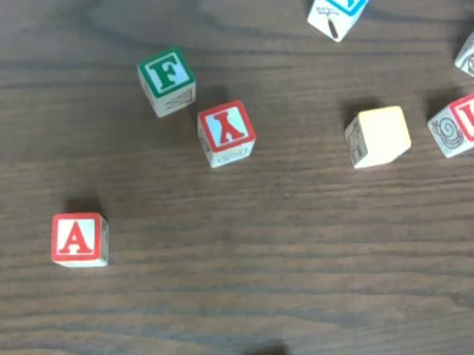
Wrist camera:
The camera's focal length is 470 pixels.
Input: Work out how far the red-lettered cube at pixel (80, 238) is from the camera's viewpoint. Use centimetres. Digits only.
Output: 28.7
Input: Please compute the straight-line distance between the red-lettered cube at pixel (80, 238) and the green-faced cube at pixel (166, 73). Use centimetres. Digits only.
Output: 12.2
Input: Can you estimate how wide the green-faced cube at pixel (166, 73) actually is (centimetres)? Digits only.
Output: 3.4
